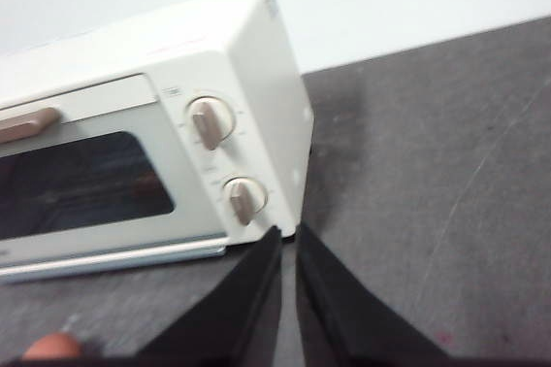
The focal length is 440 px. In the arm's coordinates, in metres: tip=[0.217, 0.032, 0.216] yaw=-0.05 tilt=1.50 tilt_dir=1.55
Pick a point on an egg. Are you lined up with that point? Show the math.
Egg: at (54, 347)
Going straight down, the gripper lands: below the image
Gap right in the image ~ -0.237 m
Gap up in the image ~ 0.130 m
Image right, in the arm's axes = (cos(yaw), sin(yaw)) = (cos(-0.05), sin(-0.05)) = (0.999, -0.050)
Image up, in the arm's axes = (-sin(yaw), cos(yaw)) = (0.050, 0.999)
Move = gap right * image right + gap up * image up = -0.237 * (0.999, -0.050) + 0.130 * (0.050, 0.999) = (-0.230, 0.142) m
Goal = tip + move = (0.217, 0.032) + (-0.230, 0.142) = (-0.013, 0.174) m
Length of the move = sqrt((-0.230)**2 + 0.142**2) = 0.270 m
Lined up (within 0.02 m)? 0.270 >= 0.02, so no
